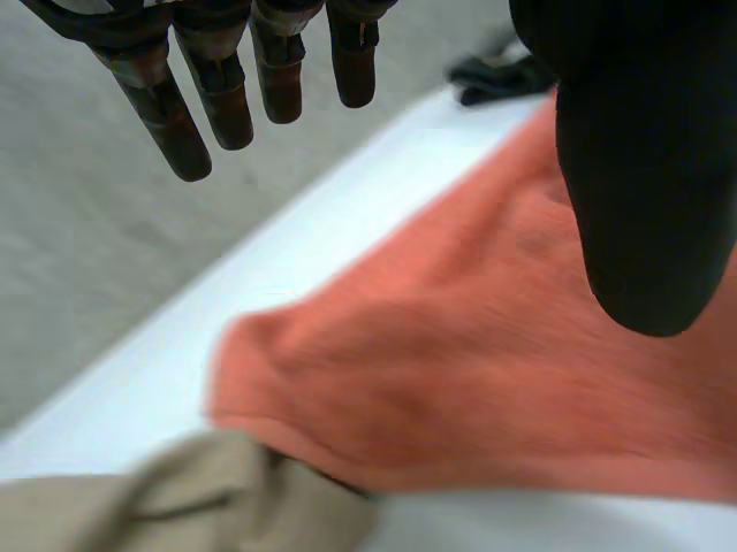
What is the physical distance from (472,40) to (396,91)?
0.952 ft

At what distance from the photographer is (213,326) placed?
0.54 m

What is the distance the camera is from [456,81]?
0.68 meters

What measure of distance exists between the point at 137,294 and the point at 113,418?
219mm

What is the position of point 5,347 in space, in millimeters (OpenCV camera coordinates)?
(-453, 85, 556)

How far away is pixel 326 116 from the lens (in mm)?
819

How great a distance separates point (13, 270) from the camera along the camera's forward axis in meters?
0.55

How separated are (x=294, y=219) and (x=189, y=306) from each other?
0.674 ft

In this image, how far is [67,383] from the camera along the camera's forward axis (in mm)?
601

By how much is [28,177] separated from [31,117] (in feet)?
0.24

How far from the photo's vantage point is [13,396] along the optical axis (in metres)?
0.57

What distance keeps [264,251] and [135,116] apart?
0.832 feet

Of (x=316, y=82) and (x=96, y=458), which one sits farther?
(x=316, y=82)

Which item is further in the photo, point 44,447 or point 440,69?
point 440,69

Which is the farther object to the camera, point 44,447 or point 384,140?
point 384,140

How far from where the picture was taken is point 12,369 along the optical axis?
56.3 cm

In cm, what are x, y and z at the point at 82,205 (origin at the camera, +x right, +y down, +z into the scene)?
(-37.9, -9.9, 59.2)

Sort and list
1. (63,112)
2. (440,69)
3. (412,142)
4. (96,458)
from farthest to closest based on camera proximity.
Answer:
(440,69)
(412,142)
(63,112)
(96,458)

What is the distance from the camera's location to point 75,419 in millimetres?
518

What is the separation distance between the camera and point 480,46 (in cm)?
107.7

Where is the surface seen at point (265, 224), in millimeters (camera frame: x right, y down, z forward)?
(-175, -92, 758)

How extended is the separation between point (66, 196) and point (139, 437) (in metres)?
0.35

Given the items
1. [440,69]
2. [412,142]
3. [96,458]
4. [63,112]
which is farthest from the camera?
[440,69]
